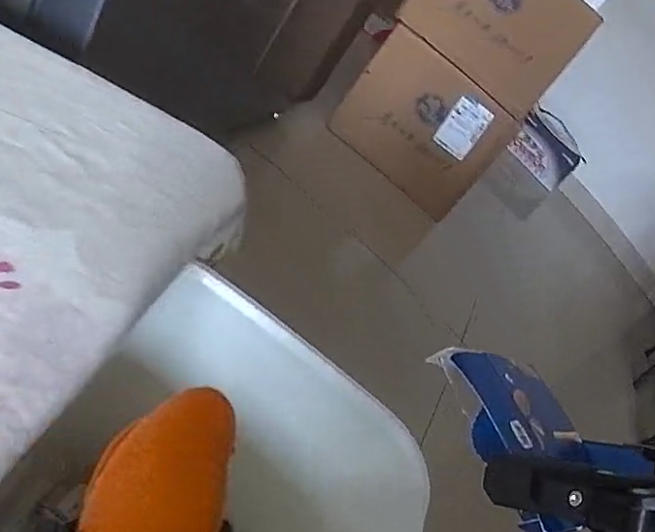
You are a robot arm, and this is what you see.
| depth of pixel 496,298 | 128.0 centimeters. |
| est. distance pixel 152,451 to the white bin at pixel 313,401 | 25.6 centimeters. |
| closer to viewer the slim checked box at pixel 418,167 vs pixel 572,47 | Not visible. |
